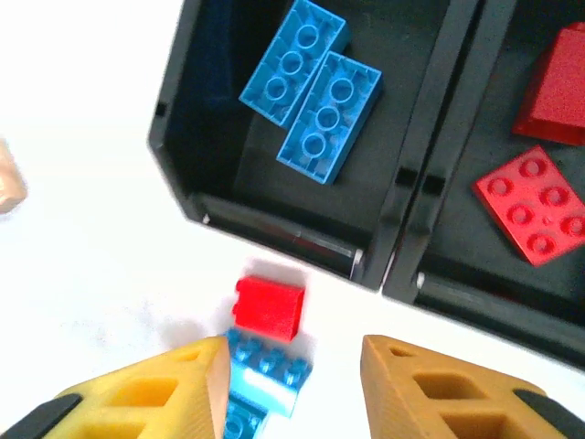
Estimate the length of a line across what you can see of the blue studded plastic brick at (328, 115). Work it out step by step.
Real size: about 3.3 cm
Endpoints: (305, 103), (358, 131)
Apparent size = sqrt((358 - 305)^2 + (131 - 103)^2) = 60 px
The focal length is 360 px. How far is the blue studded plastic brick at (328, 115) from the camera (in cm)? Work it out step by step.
Depth = focal length * real size / apparent size = 360 * 3.3 / 60 = 19.8 cm
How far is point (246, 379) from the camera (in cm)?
20.8
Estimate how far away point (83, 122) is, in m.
0.28
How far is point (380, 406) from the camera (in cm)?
7.5
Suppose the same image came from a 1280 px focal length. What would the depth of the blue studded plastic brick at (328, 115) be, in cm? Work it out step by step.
Depth = focal length * real size / apparent size = 1280 * 3.3 / 60 = 70.4 cm
